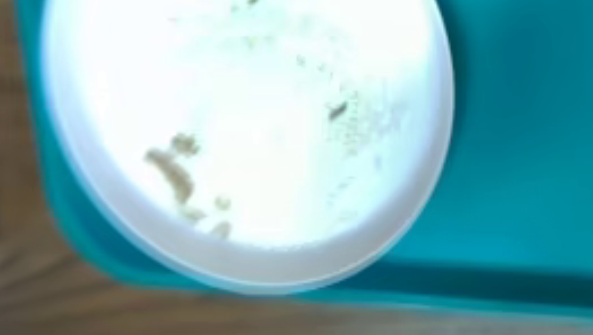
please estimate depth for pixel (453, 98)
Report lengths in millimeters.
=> 286mm
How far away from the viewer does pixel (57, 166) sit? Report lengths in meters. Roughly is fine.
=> 0.38m
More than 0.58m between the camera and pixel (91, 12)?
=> no
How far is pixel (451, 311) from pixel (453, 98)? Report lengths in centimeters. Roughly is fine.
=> 11cm
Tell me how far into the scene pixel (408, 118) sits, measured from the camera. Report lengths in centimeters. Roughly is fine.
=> 31cm
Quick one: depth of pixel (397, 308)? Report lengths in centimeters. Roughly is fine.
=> 34cm
